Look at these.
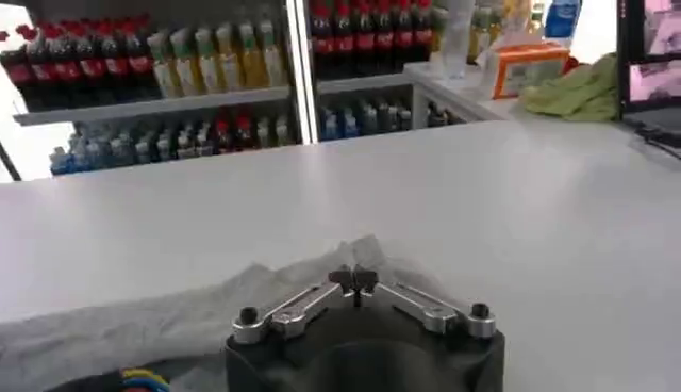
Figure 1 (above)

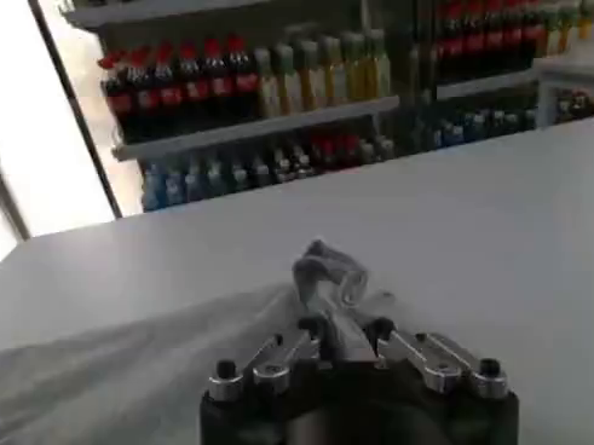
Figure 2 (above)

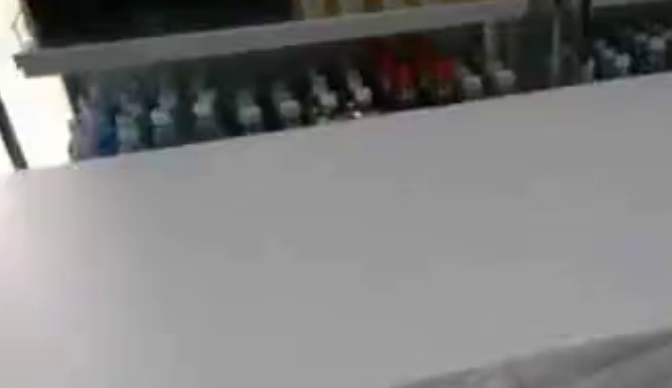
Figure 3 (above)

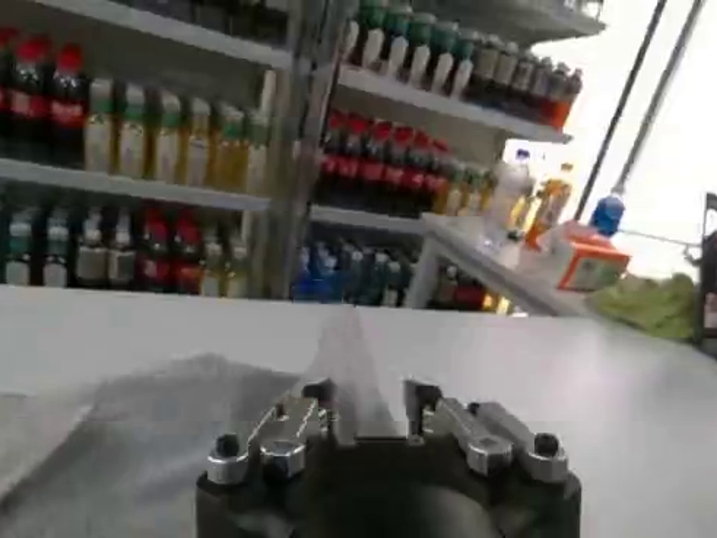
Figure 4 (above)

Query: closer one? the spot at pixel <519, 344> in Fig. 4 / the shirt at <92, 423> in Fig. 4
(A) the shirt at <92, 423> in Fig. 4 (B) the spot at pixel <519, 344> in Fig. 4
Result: A
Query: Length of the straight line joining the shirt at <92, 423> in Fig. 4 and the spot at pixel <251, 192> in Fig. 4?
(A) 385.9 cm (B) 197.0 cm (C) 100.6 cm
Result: C
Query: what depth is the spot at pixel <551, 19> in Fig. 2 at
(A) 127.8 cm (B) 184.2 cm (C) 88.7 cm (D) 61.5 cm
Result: A
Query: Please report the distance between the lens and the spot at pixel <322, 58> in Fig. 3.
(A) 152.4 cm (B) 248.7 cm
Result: A
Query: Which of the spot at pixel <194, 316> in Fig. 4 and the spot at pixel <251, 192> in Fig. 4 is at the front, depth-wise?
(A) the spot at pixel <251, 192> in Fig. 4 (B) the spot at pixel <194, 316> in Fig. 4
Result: B
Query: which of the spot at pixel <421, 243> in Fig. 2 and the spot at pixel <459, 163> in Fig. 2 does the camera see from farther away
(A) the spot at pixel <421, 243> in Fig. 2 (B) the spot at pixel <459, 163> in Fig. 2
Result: B
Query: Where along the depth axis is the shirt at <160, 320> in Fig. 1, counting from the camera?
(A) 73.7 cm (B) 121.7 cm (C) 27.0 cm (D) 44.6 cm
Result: C
